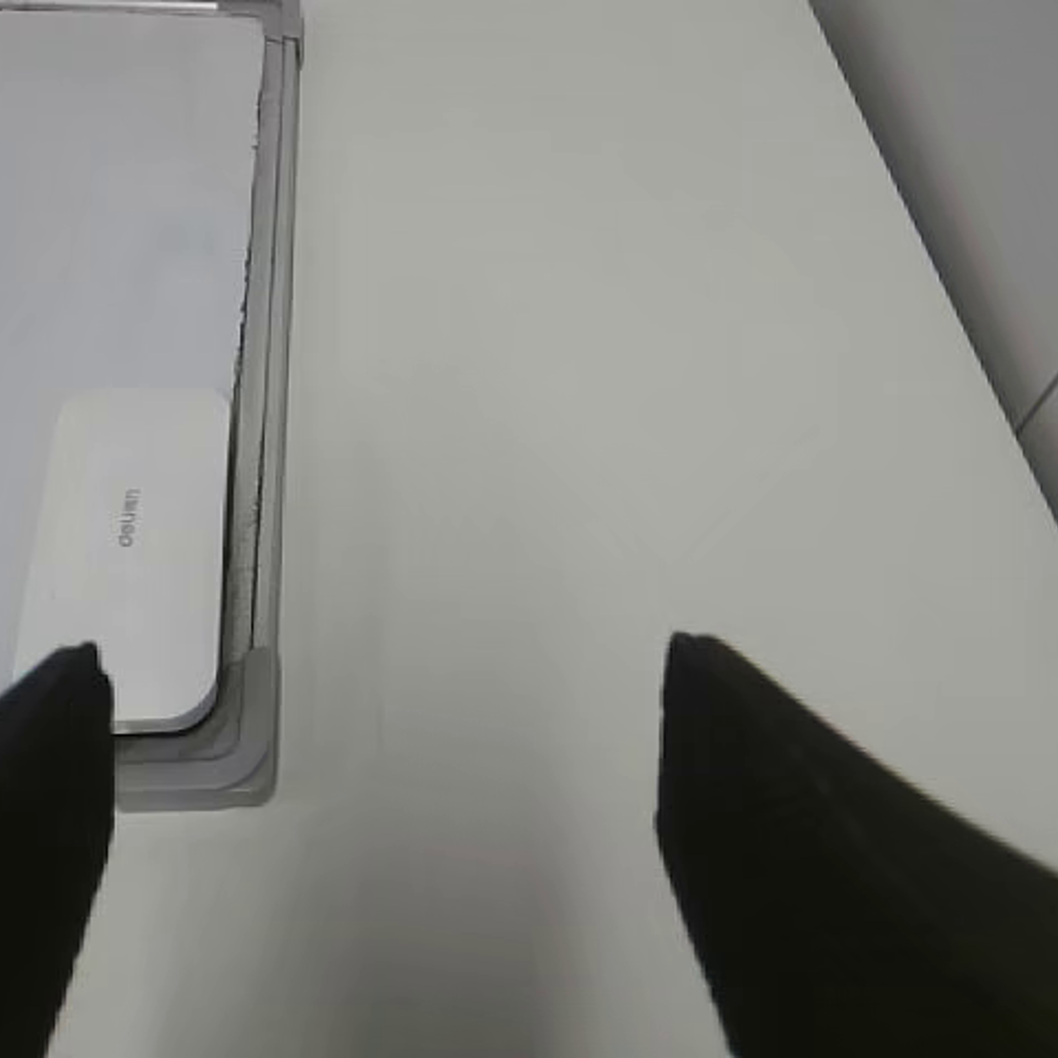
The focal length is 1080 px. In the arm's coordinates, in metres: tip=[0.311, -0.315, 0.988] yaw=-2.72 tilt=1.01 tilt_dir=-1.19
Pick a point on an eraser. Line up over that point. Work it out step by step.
Eraser: pixel (128, 552)
Going straight down, the gripper lands at: (320, 1016)
Gap right in the picture ≈ -0.065 m
Gap up in the picture ≈ 0.131 m
Picture right, in the arm's axes = (cos(yaw), sin(yaw)) = (cos(-2.72), sin(-2.72)) = (-0.912, -0.409)
Picture up, in the arm's axes = (-sin(yaw), cos(yaw)) = (0.409, -0.912)
Move = gap right × picture right + gap up × picture up = -0.065 × (-0.912, -0.409) + 0.131 × (0.409, -0.912) = (0.113, -0.093) m
Goal = tip + move = (0.311, -0.315) + (0.113, -0.093) = (0.424, -0.408) m
Length of the move = √(0.113² + (-0.093)²) = 0.146 m
Already lined up (within 0.02 m)? 0.146 ≥ 0.02, so no
